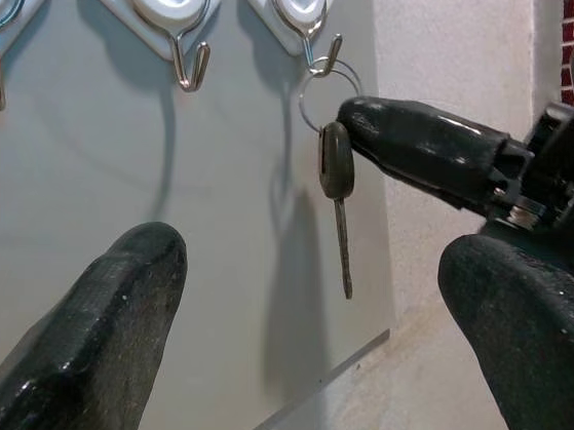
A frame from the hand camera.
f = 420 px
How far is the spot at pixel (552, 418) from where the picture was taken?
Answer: 2.6 inches
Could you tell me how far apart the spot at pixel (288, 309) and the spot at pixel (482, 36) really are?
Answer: 11.1 inches
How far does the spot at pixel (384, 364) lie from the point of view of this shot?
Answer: 11.3 inches
